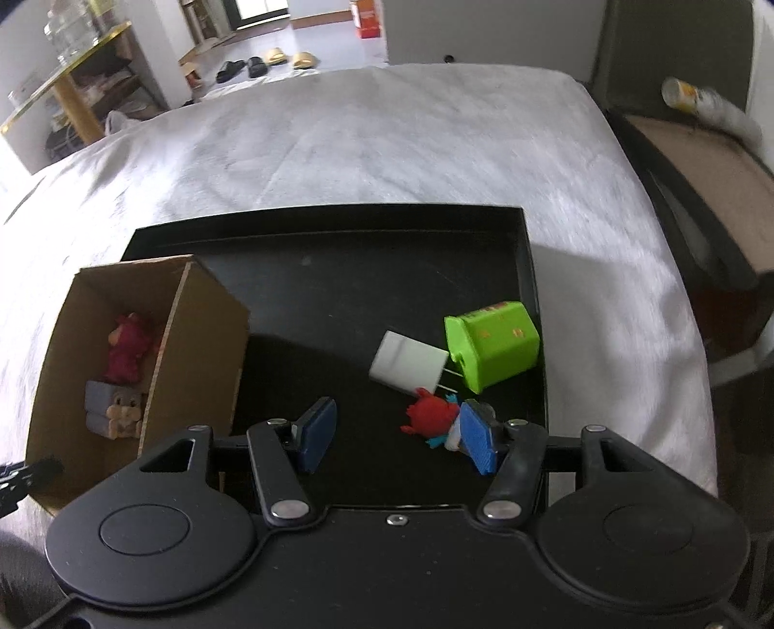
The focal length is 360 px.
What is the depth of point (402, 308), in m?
0.284
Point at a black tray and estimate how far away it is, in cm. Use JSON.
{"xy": [326, 278], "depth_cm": 30.2}
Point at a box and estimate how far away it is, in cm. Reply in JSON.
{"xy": [189, 383], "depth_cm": 19.3}
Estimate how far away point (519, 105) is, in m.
0.417
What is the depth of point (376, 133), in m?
0.412
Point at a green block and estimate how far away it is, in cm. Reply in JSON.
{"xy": [493, 343], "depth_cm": 21.7}
